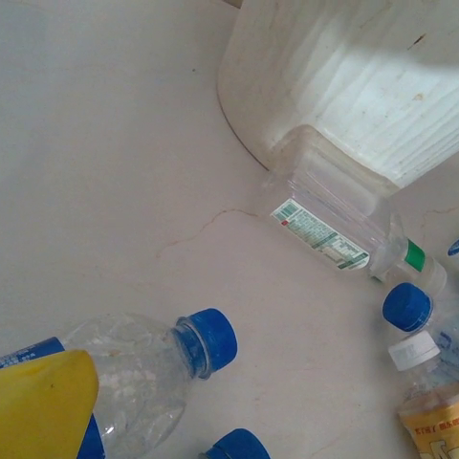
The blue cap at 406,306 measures 3.2 centimeters across.
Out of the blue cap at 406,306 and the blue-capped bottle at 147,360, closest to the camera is the blue-capped bottle.
